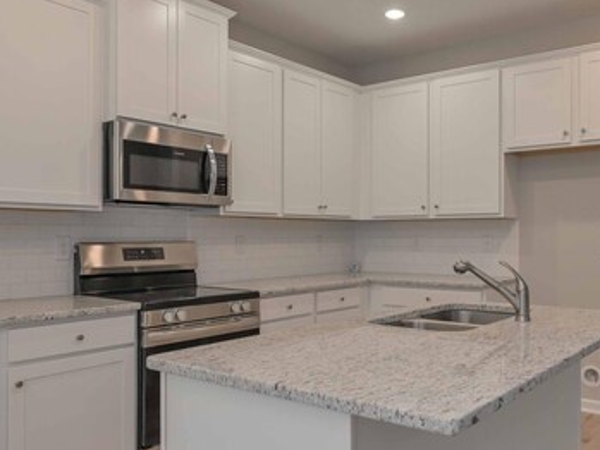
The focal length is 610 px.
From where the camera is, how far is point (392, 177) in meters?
4.53

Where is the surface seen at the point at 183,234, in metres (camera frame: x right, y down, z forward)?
(-0.70, 0.06, 3.81)

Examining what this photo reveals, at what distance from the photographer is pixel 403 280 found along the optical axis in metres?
4.16

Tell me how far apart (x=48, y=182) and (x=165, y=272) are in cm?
95

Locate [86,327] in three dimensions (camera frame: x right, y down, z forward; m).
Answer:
(-0.90, 0.44, 2.72)

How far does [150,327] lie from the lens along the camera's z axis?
2.91 m

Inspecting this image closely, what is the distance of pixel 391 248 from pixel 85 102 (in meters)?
2.71

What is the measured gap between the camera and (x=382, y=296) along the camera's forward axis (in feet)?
14.2

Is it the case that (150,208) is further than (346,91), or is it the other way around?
(346,91)

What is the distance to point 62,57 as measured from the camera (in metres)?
2.90

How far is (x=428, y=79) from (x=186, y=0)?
1.86 metres

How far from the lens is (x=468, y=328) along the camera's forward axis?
2159 millimetres

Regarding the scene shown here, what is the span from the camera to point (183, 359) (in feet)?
5.14

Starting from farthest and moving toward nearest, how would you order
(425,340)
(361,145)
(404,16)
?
(361,145)
(404,16)
(425,340)

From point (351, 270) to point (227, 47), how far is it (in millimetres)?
2220

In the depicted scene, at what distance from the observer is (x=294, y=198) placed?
418 cm

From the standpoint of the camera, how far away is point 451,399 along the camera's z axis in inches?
45.4

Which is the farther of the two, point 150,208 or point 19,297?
point 150,208

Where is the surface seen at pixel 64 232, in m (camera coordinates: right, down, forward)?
(-1.18, 0.04, 3.22)

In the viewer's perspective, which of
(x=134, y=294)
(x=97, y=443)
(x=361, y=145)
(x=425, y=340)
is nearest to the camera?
(x=425, y=340)

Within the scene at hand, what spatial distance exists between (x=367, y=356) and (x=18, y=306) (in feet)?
5.96

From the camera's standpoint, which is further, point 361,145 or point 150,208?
point 361,145

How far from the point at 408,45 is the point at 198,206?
2.16 metres
